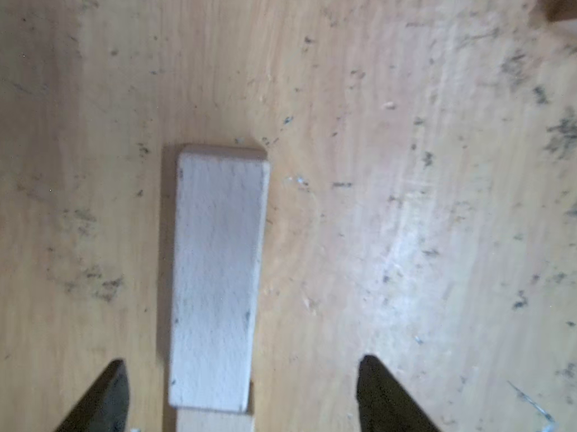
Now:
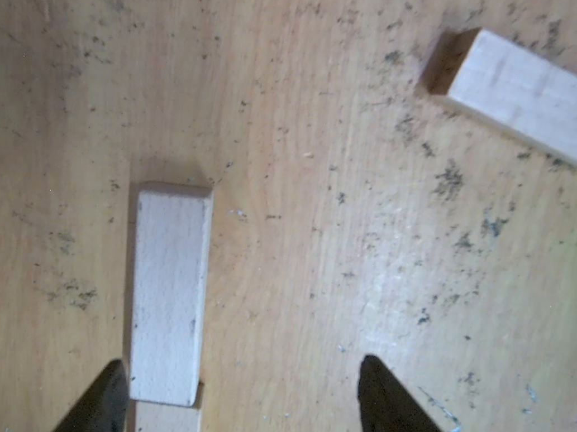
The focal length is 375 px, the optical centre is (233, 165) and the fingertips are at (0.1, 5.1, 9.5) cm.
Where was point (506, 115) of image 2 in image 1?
out of view
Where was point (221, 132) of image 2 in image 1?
[278, 78]
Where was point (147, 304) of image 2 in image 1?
[190, 294]
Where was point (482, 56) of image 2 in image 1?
out of view
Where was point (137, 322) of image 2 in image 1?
[177, 316]
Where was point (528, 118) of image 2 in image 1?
out of view
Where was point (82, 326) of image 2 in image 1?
[107, 321]
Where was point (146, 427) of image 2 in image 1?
out of view
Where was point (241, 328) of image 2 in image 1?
[298, 318]
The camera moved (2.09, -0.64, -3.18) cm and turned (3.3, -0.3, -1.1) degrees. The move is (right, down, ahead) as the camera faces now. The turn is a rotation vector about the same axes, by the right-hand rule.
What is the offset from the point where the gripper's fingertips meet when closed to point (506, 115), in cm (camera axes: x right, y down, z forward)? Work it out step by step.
Same point in image 1: out of view, so can't triangulate
Estimated depth ≈ 13.6 cm
Right of the camera = (x - centre x) × depth / focal length = (506 - 233) × 13.6 / 375 = 9.9 cm
Down from the camera = (y - centre y) × depth / focal length = (115 - 165) × 13.6 / 375 = -1.8 cm
Offset = (right, down, depth) - fingertips = (9.9, -1.8, 13.6) - (0.1, 5.1, 9.5) = (9.8, -6.9, 4.1) cm
Would the fingertips close on that exact spot? no
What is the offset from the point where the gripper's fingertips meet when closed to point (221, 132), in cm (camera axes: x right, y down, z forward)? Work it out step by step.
Same point in image 1: (278, 78)
Lens distortion: small
With the camera's turn undone = (278, 78) rotated by (-3.3, 0.3, 1.1) degrees = (281, 101)
Parallax in x = 281 - 221 = 60 px
Pixels from centre = 281 - 233 = 48 px
Depth = (focal length × move right - pixels from centre × move ahead) / parallax = (375 × 2.09 - 48 × (-3.18)) / 60 = (783.75 - (-152.64)) / 60 = 936.39 / 60 = 15.6 cm
Right of the camera = (x - centre x) × depth / focal length = (221 - 233) × 15.6 / 375 = -0.5 cm
Down from the camera = (y - centre y) × depth / focal length = (132 - 165) × 15.6 / 375 = -1.4 cm
Offset = (right, down, depth) - fingertips = (-0.5, -1.4, 15.6) - (0.1, 5.1, 9.5) = (-0.6, -6.5, 6.1) cm
Would the fingertips close on that exact spot? no
